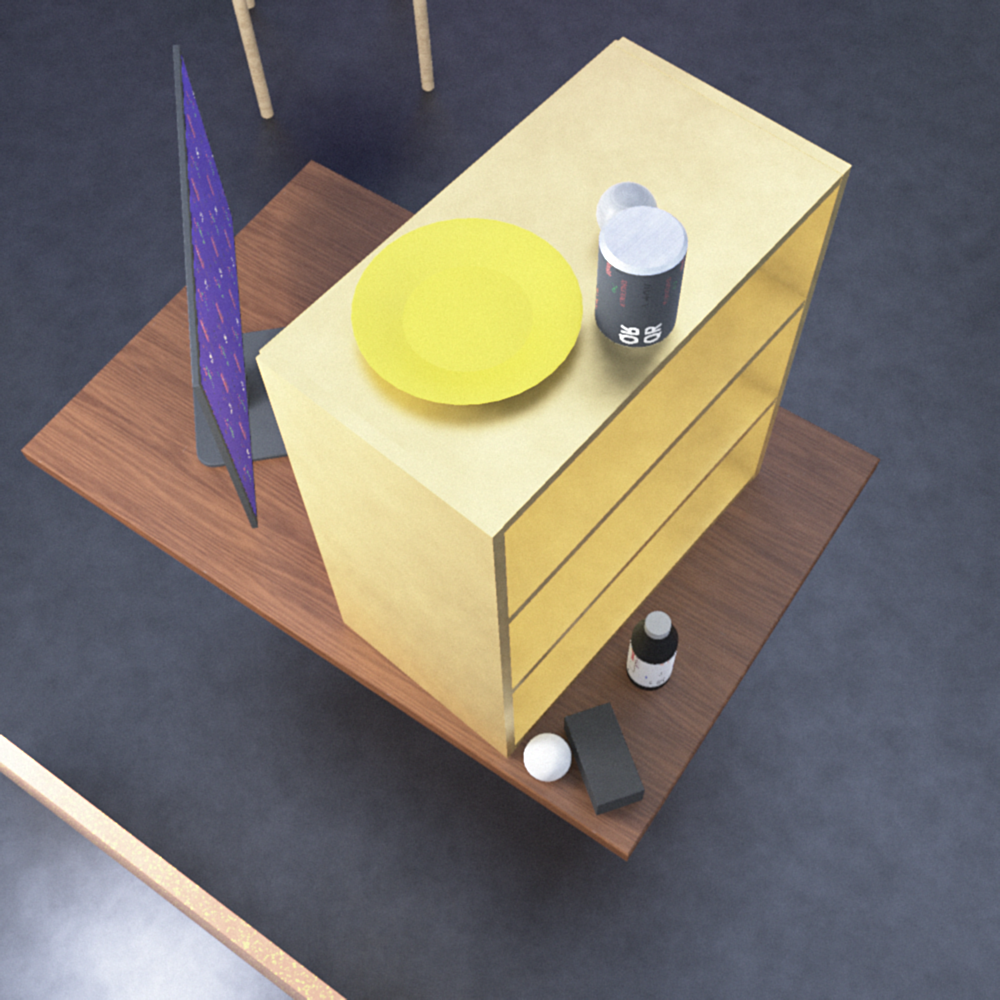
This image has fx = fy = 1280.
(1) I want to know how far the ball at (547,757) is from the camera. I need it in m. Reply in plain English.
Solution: The z-distance from the camera to the ball at (547,757) is 1.52 metres.
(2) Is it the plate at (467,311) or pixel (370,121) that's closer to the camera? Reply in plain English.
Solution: Measured from the camera, the closer of the plate at (467,311) and pixel (370,121) is the plate at (467,311).
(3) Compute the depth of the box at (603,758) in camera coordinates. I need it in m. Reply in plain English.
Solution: The camera sees the box at (603,758) at a depth of 1.53 metres.
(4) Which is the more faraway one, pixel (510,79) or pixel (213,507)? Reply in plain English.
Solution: Comparing pixel (510,79) with pixel (213,507), the object at greater depth is pixel (510,79).
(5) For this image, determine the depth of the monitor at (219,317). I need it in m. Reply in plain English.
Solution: The depth of the monitor at (219,317) is 1.58 metres.
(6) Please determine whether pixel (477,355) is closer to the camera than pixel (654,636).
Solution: Yes
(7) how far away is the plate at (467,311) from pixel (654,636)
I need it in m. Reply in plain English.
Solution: From pixel (654,636) to the plate at (467,311) it is 0.51 metres.
